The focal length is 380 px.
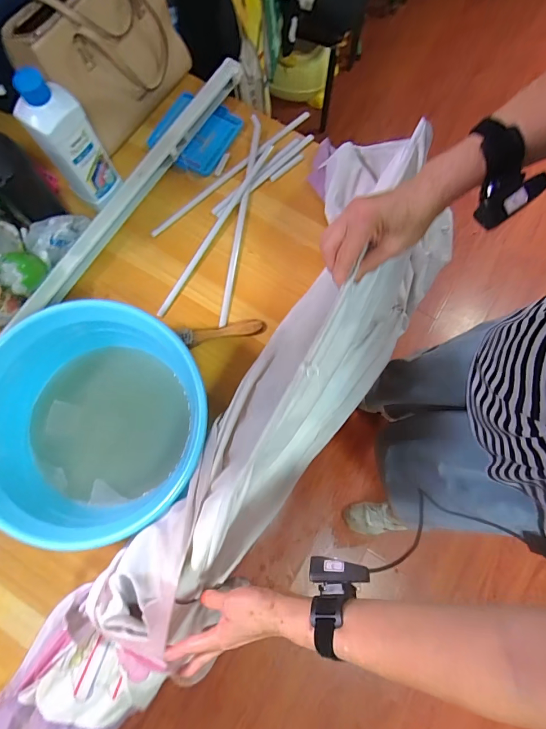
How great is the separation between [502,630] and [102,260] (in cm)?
80.6

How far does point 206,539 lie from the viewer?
1.582 feet

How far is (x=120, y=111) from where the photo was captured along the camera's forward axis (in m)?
0.762

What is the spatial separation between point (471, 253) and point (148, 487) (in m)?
1.388

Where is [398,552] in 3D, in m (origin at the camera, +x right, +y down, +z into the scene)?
(0.417, 0.629, 1.223)

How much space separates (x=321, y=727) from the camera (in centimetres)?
113.7

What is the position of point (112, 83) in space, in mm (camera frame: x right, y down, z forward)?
(-284, -497, 718)

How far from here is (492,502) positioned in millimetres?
550

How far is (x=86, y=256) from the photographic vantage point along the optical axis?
70.5cm

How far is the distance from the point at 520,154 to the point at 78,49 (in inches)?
26.90

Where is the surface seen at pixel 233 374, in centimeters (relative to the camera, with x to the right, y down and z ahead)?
(-7.0, 2.1, 69.2)

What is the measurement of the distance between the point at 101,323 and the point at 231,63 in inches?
23.31

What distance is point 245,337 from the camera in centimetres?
70.1

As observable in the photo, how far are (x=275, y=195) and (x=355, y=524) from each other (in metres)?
1.010

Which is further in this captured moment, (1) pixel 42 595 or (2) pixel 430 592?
(2) pixel 430 592

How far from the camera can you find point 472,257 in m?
1.441

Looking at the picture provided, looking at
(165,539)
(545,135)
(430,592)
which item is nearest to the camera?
(545,135)

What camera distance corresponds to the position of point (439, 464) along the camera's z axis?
0.694 meters

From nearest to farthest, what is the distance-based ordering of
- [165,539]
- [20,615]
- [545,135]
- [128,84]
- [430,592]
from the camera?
[545,135] → [165,539] → [20,615] → [128,84] → [430,592]

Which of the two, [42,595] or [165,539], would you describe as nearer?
[165,539]

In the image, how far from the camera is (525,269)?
1416mm

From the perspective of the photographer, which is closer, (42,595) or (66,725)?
(66,725)

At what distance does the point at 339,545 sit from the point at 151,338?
100.7cm
